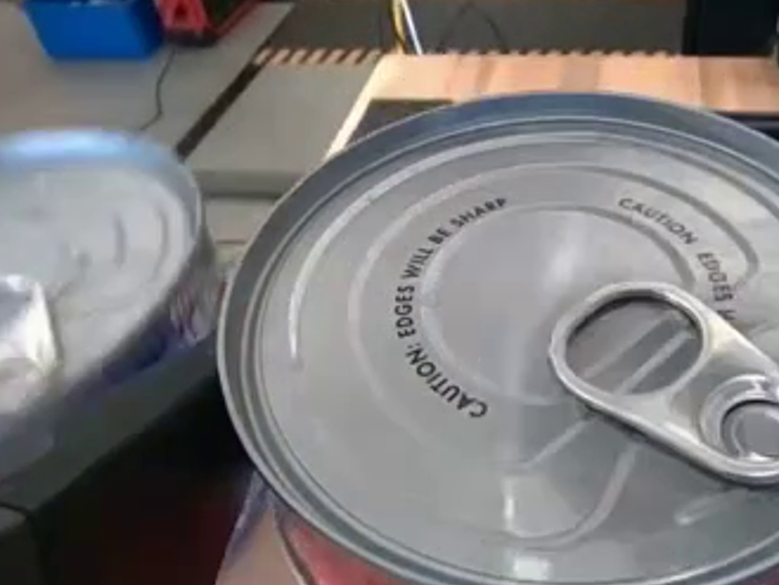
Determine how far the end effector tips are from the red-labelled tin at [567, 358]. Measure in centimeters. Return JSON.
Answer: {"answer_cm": 2.1}
